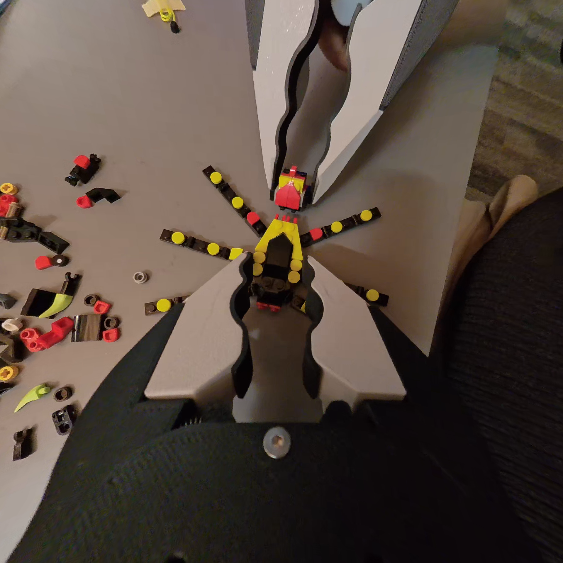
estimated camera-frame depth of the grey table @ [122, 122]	18.2 cm
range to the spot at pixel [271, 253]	14.9 cm
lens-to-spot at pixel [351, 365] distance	7.1 cm
